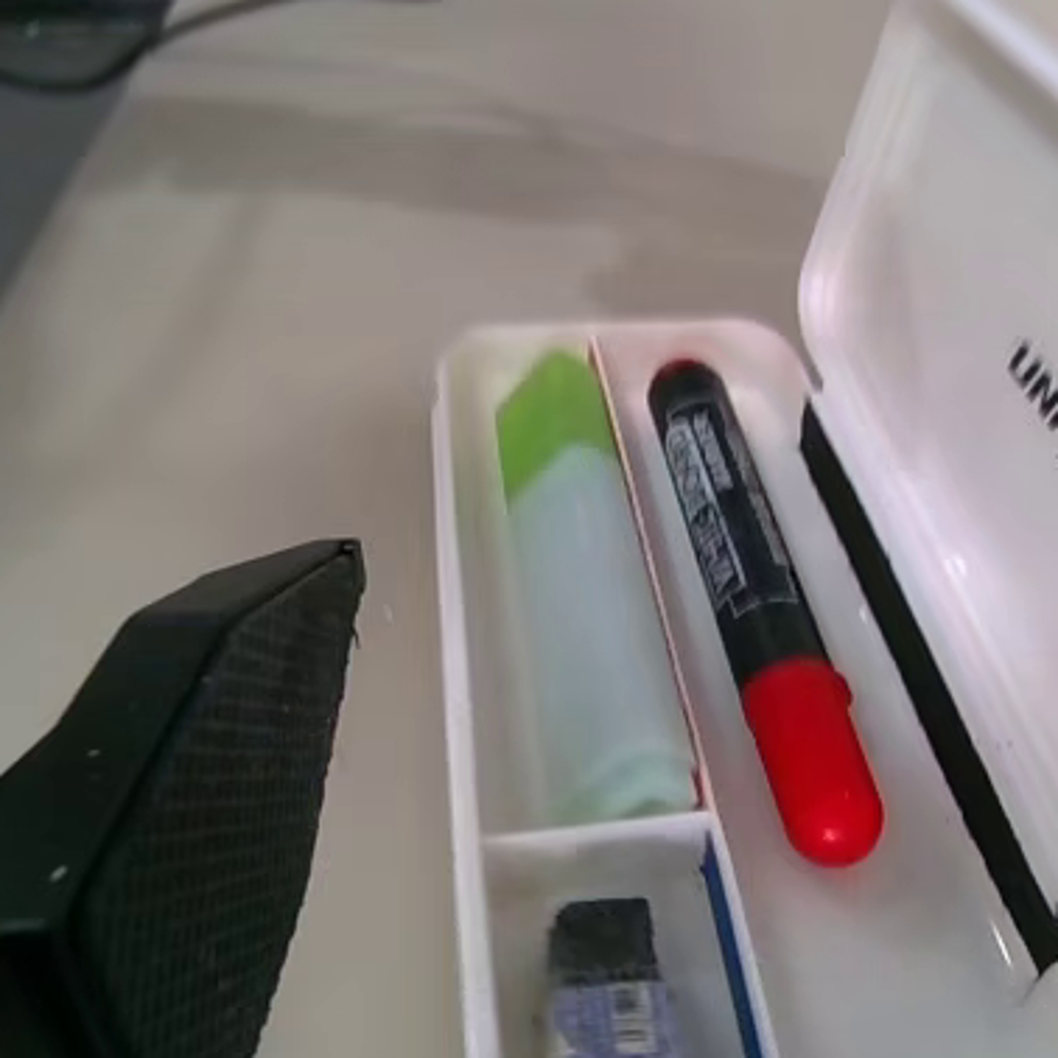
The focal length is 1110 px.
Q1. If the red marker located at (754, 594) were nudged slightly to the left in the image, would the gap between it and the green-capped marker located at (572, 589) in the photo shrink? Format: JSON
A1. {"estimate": "yes"}

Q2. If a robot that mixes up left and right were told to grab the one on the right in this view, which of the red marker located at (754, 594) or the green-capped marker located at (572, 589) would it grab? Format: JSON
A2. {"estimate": "the green-capped marker"}

